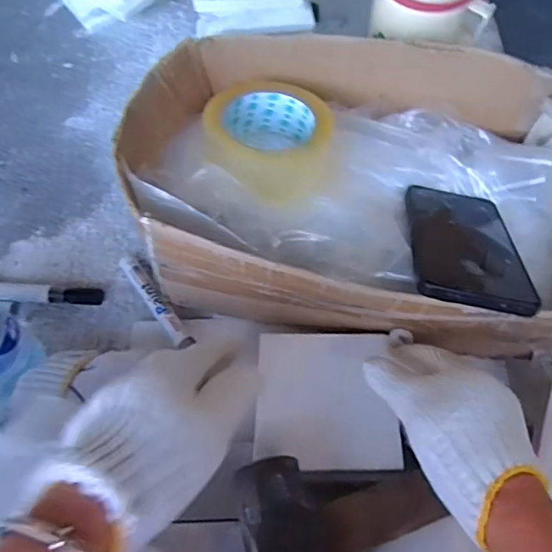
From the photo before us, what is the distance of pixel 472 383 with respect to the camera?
0.320m

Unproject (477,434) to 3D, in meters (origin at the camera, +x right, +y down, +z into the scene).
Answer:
(0.109, 0.085, 0.295)

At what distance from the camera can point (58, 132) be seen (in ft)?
1.843

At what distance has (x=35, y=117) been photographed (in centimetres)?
57.0

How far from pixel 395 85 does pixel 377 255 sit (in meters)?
0.216

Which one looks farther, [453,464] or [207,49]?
[207,49]

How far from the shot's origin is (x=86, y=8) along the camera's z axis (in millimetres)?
608

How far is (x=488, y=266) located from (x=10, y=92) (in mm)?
523

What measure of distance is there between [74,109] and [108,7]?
117 millimetres

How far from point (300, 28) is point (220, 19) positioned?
78 mm

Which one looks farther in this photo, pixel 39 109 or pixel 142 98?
pixel 39 109

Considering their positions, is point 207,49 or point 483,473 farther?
point 207,49

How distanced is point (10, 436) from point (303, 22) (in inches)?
16.68

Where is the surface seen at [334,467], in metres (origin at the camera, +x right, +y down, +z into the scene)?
(0.039, 0.127, 0.371)

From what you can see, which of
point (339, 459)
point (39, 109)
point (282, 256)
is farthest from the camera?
point (39, 109)

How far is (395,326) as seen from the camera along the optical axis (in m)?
0.415

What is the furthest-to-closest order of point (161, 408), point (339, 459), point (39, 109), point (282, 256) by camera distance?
point (39, 109) > point (282, 256) > point (339, 459) > point (161, 408)

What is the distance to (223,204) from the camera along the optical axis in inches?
17.22

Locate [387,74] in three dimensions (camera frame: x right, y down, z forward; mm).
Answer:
(105, -191, 503)

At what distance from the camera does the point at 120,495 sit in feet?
0.790

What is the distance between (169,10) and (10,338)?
1.397ft

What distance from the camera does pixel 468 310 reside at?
36.3cm

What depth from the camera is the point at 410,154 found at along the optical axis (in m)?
0.485
